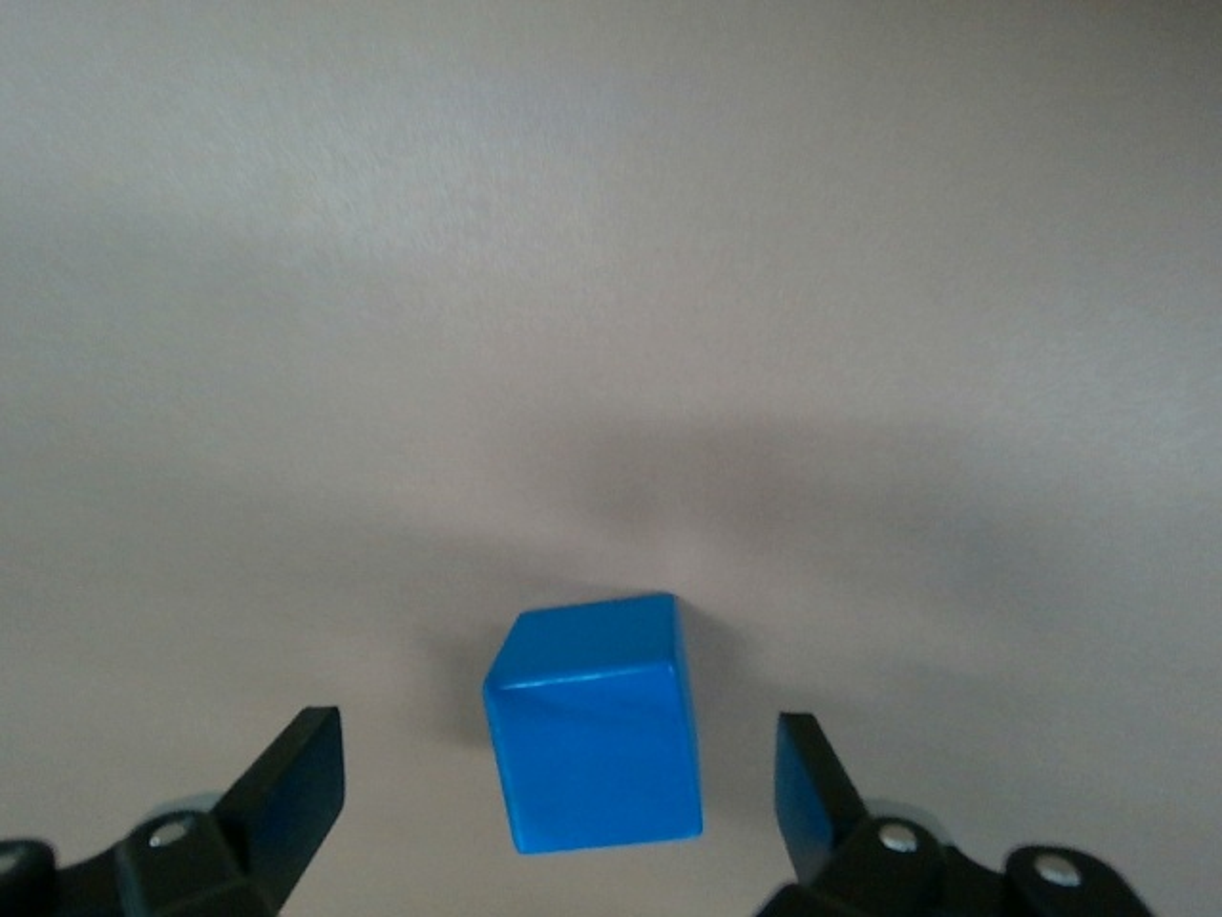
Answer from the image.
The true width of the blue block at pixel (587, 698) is 4.9 cm.
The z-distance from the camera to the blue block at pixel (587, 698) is 18.0 cm.
